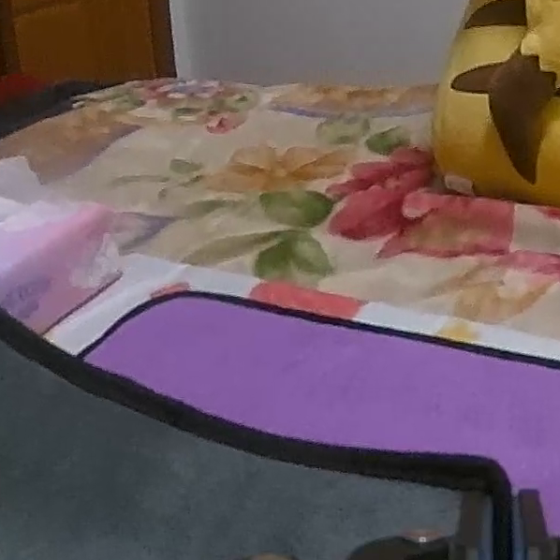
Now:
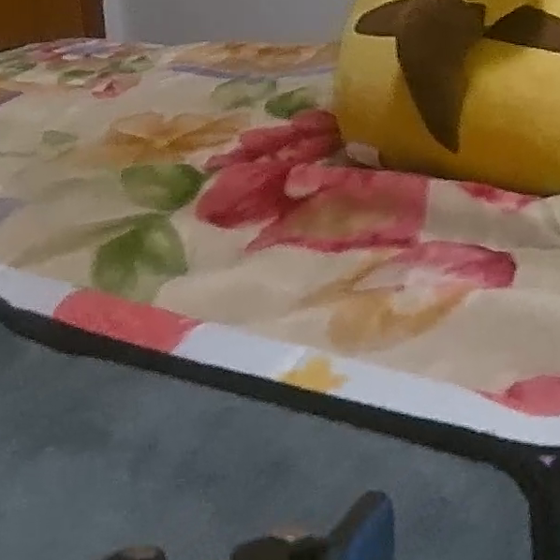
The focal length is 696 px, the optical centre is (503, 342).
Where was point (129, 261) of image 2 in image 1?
[285, 264]
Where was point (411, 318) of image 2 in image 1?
[514, 301]
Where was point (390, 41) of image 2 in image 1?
[483, 97]
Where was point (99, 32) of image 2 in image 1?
[173, 64]
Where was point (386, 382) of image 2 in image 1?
[506, 337]
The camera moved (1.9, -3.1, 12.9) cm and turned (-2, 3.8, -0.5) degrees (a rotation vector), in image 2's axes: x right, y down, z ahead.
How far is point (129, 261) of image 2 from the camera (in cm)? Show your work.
In image 1: (285, 264)
Lens distortion: too large to triangulate
Depth ≈ 34.8 cm
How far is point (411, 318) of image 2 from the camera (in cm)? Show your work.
In image 1: (514, 301)
Lens distortion: small
Without the rotation = (514, 301) rotated by (2, -3.8, 0.5) degrees = (468, 276)
Parallax in x = 468 - 411 = 57 px
Pixels from centre = 468 - 503 = -35 px
Depth = (focal length × move right - pixels from centre × move ahead) / parallax = (696 × 1.9 - (-35) × 12.9) / 57 = (1322.4 - (-451.5)) / 57 = 1773.9 / 57 = 31.1 cm
